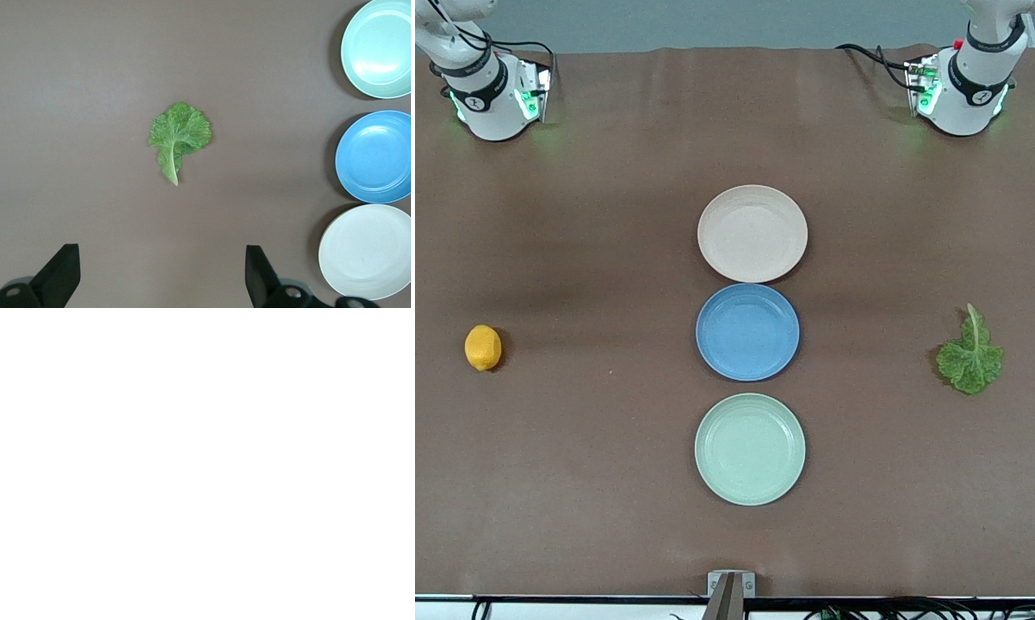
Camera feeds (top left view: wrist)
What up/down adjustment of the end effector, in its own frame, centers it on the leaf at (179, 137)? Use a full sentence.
In the gripper frame, the vertical correction needed to align with the leaf at (179, 137) is 2.4 in up.
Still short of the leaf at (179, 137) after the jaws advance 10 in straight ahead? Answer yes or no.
Yes.
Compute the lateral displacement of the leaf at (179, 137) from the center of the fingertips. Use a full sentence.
I need to move sideways to line up with the leaf at (179, 137), and the move is 0.3 in to the right.
